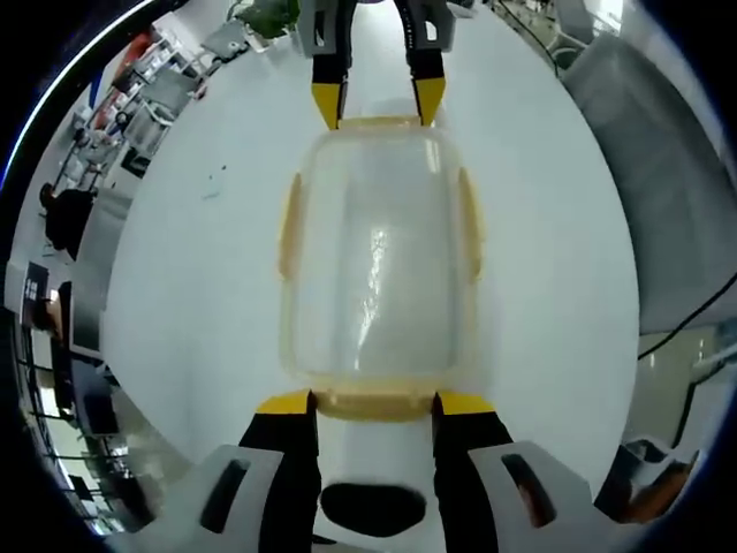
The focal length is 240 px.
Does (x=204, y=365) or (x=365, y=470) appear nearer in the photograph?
(x=365, y=470)

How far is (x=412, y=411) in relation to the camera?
0.347 feet

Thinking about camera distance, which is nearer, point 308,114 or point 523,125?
point 523,125

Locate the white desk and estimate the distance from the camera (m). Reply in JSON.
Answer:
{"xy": [173, 300], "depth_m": 0.291}

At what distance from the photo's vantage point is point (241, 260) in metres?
0.266

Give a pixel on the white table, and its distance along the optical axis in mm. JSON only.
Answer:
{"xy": [196, 288], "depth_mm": 279}

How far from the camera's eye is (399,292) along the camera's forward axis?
19.1 cm

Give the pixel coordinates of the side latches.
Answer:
[289,225]

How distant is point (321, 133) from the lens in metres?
0.286

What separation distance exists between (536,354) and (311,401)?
0.186 metres

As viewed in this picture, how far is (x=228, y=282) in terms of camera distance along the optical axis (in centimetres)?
26.4

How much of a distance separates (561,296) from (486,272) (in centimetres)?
8.0

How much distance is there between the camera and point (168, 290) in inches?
11.79

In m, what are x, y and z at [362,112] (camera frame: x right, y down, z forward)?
(-0.017, -0.227, 0.282)

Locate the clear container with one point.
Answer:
[374,259]

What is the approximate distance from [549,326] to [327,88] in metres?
0.263

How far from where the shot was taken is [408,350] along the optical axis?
0.598 feet

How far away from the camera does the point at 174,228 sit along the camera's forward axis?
33.6 cm

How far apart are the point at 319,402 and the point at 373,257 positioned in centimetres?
12.4

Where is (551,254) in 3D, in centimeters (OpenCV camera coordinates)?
(16.7, -2.2, 18.8)

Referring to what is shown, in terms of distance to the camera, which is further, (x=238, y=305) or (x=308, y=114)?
(x=308, y=114)
